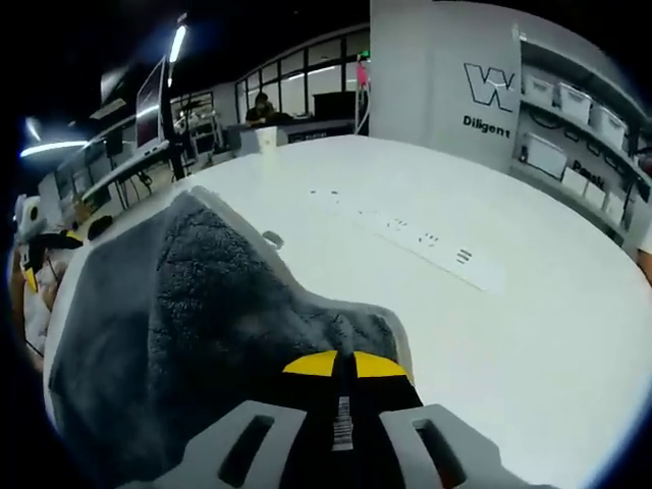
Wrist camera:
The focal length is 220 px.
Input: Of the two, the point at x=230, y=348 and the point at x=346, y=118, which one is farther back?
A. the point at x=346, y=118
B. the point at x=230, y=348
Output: A
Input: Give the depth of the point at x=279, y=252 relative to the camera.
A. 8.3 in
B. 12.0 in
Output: A
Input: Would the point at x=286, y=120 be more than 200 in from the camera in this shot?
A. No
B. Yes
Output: A
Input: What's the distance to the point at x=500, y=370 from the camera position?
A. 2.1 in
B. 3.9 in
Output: B
